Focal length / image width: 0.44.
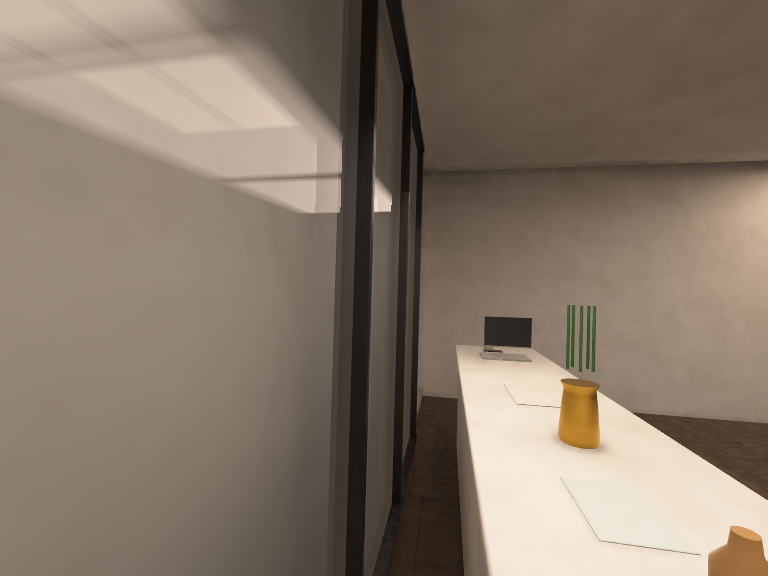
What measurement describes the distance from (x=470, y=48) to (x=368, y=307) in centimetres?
241.7

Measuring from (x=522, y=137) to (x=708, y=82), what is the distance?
5.008 feet

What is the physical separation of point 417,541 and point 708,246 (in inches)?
197.46

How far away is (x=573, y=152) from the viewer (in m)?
4.28

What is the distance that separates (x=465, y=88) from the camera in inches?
118.77

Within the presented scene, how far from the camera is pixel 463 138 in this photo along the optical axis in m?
3.98

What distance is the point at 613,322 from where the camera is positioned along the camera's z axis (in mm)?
4634

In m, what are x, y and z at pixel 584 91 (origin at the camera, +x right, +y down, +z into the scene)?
(1.723, -1.688, 3.011)

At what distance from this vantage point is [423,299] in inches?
200.20

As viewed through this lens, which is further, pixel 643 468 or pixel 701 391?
pixel 701 391

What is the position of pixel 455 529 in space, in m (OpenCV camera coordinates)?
(0.449, 1.517, 2.201)

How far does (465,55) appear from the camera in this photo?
2601 mm

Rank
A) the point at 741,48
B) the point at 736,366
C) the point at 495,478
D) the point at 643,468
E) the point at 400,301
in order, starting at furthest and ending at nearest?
the point at 736,366 → the point at 741,48 → the point at 400,301 → the point at 643,468 → the point at 495,478

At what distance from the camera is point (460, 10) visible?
7.185 ft

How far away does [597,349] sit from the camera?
466.3 cm

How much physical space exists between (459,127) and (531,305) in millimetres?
2548

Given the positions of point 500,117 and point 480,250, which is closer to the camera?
point 500,117

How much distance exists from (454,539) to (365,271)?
76.97 inches

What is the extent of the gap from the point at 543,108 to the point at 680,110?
49.76 inches

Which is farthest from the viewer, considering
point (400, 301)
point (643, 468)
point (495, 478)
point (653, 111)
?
point (653, 111)

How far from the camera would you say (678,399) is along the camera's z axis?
14.710ft

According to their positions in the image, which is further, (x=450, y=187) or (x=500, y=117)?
(x=450, y=187)

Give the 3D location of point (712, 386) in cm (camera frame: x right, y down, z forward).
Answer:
(414.2, 124.2, 441.9)
